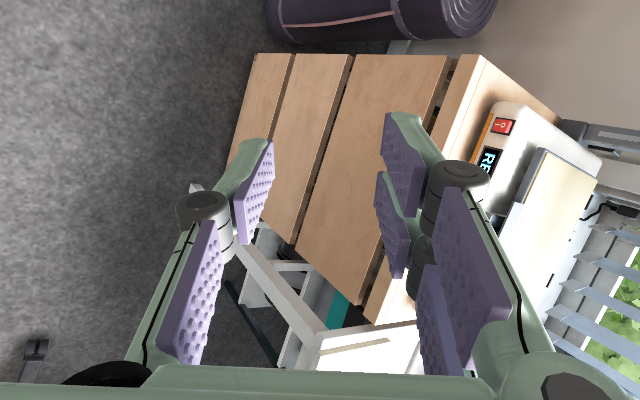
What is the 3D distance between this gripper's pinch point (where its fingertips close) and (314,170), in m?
0.573

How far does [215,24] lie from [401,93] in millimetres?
687

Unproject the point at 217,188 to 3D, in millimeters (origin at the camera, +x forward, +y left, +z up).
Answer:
(106, 32, 4)

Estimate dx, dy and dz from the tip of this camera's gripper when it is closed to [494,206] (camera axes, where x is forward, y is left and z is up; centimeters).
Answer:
(35.0, -24.7, -1.7)

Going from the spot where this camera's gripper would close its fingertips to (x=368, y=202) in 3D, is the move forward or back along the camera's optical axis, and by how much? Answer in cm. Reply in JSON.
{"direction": "forward", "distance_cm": 42.7}

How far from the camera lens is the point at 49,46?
783mm

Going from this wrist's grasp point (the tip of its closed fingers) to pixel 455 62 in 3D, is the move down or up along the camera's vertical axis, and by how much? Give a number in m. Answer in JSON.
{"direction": "up", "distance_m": 0.190}

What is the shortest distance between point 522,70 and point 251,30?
2.565 ft

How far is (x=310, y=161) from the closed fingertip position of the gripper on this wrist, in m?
0.578

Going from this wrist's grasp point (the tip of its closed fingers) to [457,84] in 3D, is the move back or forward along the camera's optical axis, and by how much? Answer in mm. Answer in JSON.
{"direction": "forward", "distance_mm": 325}

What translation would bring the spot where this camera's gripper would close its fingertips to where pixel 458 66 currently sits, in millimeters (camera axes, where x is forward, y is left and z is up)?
(327, -186, 174)

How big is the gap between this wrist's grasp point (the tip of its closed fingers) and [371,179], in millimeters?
437

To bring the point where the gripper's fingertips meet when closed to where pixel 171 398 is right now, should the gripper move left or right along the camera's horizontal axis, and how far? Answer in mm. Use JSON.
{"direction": "left", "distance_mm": 18}

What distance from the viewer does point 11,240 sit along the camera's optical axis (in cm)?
86.9

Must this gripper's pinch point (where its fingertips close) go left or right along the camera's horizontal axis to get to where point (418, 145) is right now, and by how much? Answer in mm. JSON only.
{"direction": "right", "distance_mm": 28}

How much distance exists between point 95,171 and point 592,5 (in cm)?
133.2

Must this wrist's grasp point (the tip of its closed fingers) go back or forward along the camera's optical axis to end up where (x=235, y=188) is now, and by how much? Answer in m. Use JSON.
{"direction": "back", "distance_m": 0.023}

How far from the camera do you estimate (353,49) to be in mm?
1230

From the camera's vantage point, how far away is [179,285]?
71 millimetres

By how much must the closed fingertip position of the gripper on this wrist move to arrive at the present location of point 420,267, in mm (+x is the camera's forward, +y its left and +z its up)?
(-28, -28, -28)
